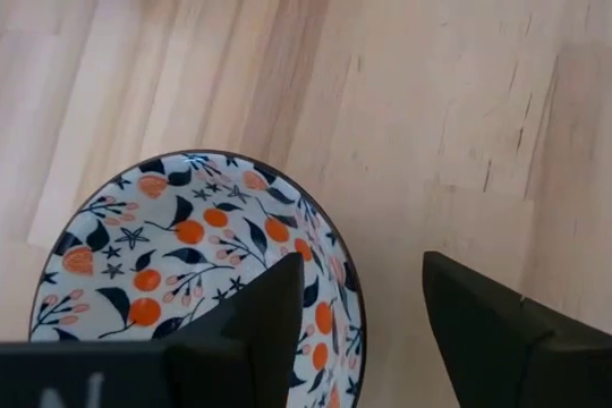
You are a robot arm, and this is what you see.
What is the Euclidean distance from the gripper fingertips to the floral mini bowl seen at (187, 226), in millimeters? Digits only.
85
